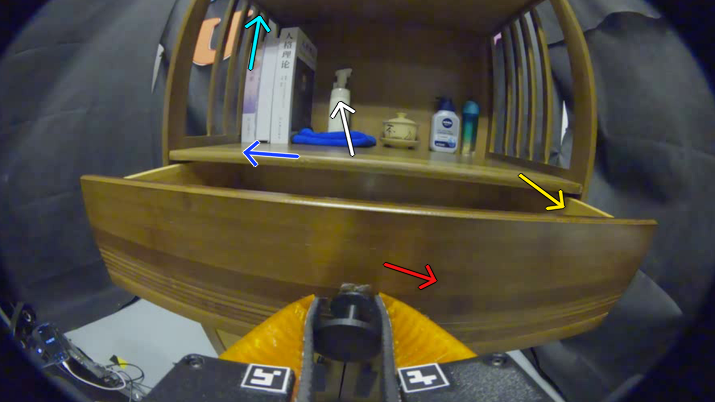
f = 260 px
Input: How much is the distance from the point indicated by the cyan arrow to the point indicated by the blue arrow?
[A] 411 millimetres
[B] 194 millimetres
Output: [A]
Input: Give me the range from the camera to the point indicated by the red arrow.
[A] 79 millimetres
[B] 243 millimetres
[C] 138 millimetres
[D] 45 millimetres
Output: [C]
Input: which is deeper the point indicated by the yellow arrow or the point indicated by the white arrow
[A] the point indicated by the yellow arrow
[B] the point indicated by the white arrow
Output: [B]
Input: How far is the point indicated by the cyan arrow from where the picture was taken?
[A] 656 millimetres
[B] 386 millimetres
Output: [B]
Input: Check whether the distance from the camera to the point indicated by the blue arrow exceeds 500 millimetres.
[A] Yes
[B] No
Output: [B]
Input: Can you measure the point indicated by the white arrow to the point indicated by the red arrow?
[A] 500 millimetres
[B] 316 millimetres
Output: [A]
